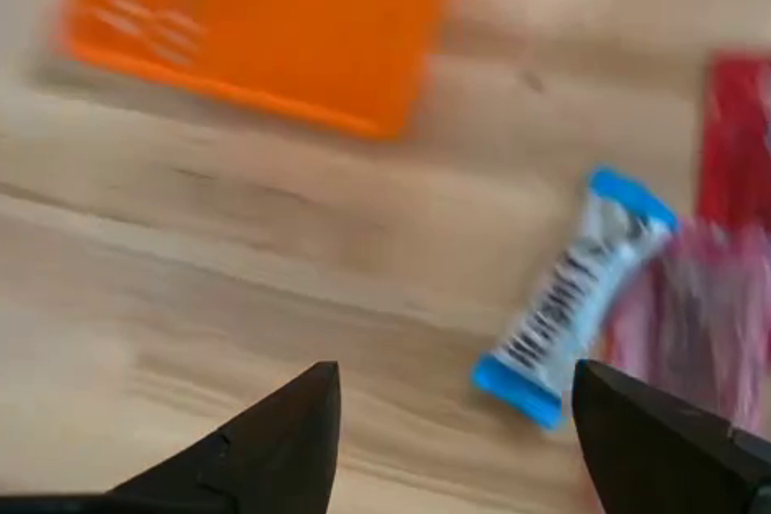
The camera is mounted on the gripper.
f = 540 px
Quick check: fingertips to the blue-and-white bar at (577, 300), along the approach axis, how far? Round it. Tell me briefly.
Close to 8 cm.
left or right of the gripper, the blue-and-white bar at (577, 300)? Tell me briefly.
The answer is right.
